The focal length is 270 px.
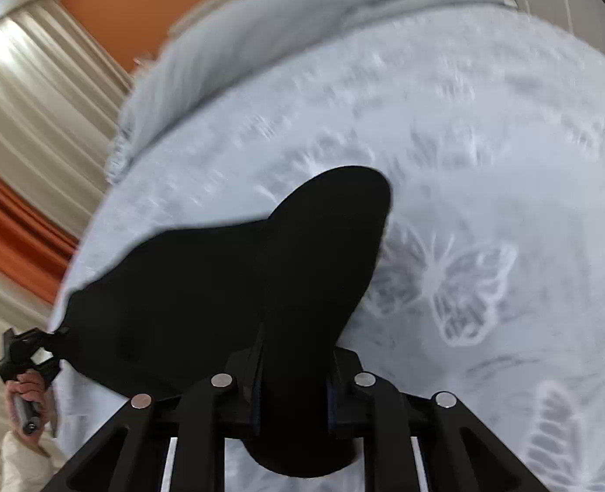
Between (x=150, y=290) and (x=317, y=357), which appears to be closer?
(x=317, y=357)

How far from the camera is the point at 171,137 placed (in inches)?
30.17

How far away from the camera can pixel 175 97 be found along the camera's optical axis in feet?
2.446

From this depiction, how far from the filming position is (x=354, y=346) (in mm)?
168

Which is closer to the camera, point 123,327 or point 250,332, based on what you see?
point 250,332

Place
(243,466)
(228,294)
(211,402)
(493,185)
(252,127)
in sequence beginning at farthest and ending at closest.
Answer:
(252,127)
(228,294)
(493,185)
(243,466)
(211,402)

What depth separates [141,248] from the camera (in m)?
0.380

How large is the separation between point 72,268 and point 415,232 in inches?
38.83

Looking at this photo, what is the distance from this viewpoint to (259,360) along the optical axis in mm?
91

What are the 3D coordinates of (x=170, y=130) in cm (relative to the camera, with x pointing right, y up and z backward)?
(-48.9, 44.1, -85.7)

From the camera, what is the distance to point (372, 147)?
10.59 inches

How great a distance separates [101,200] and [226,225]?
1693 millimetres

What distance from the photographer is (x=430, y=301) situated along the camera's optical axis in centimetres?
16.0

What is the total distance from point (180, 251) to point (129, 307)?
4.33 inches

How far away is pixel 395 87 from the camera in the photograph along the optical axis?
0.322 meters

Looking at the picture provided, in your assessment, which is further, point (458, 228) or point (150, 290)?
point (150, 290)

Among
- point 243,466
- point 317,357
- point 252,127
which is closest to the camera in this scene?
point 317,357

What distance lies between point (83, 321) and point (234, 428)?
0.485 metres

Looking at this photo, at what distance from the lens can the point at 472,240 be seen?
0.166 metres

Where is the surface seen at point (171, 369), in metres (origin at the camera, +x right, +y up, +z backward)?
(-0.129, -0.121, -0.223)

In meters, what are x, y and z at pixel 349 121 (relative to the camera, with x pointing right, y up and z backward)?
(0.062, 0.160, -0.318)

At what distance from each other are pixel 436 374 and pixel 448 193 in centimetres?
14.1
